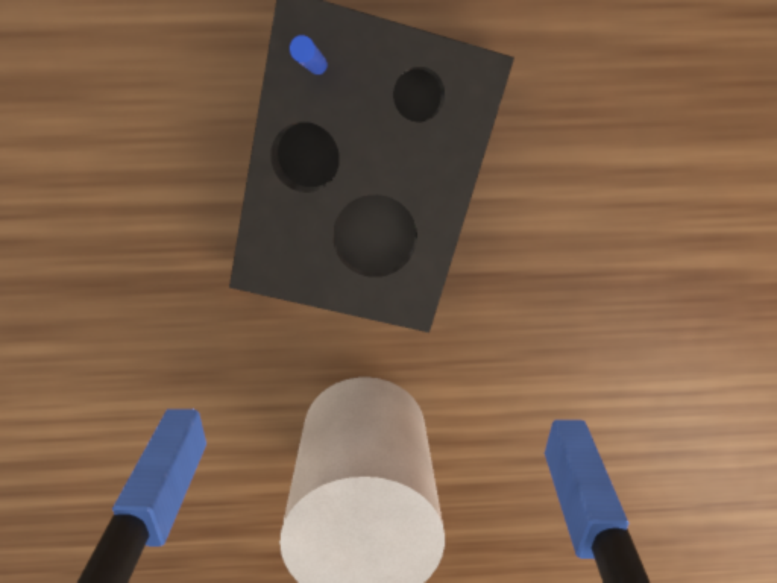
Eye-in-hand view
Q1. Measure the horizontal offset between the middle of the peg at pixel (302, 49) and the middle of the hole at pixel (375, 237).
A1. approx. 56 millimetres

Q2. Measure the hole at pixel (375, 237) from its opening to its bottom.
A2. approx. 6 millimetres

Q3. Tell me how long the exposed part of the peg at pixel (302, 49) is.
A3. approx. 35 millimetres

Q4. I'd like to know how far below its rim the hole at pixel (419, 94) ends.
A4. approx. 9 millimetres

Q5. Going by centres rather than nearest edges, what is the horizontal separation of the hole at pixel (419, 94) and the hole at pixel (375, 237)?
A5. approx. 47 millimetres

